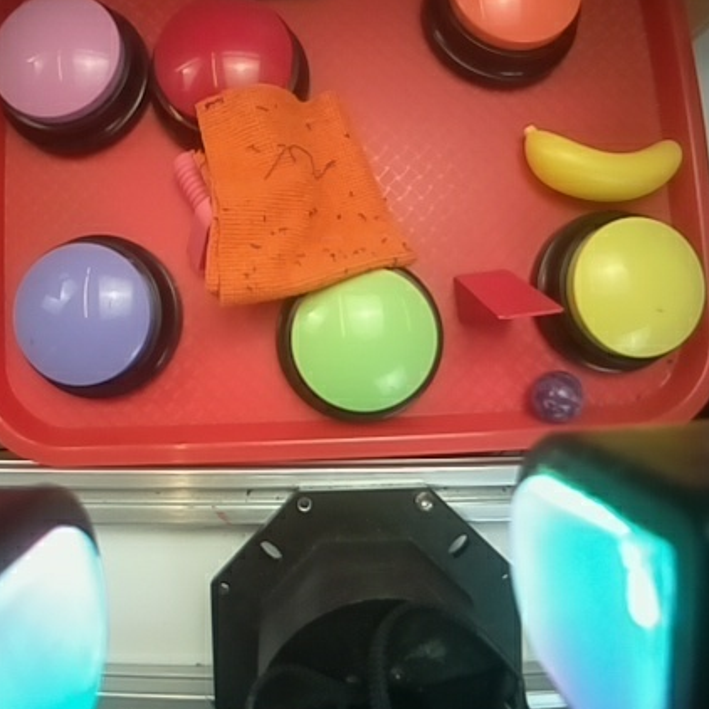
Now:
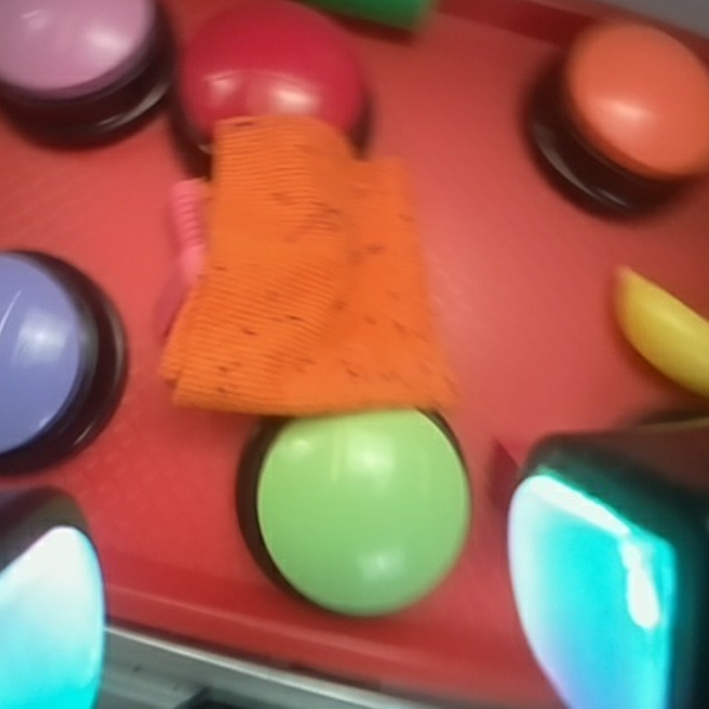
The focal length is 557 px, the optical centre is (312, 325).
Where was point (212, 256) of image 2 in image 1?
[217, 202]
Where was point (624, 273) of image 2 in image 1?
[528, 131]
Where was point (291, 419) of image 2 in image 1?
[300, 296]
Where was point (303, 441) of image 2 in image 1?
[313, 310]
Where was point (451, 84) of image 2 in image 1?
[360, 17]
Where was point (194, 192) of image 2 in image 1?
[191, 161]
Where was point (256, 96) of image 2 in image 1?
[215, 74]
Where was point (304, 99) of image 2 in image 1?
[252, 66]
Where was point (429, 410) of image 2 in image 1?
[393, 267]
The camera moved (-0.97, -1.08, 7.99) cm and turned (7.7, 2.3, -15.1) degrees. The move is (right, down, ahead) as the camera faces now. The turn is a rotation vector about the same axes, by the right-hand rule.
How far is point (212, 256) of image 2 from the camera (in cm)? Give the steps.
Match in image 1: (217, 202)
Lens distortion: small
Corrected for the turn = (217, 202) rotated by (-7.7, -2.3, 15.1) degrees = (222, 254)
Disparity in x = 222 − 212 = 10 px
Pixels from centre = 222 − 312 = -90 px
Depth = (focal length × move right − pixels from centre × move ahead) ÷ disparity = (557 × (-0.97) − (-90) × 7.99) ÷ 10 = (-540.29 − (-719.1)) ÷ 10 = 178.81 ÷ 10 = 17.9 cm
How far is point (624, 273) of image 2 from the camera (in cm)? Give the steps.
Match in image 1: (528, 131)
Lens distortion: too large to triangulate
Depth ≈ 23.4 cm
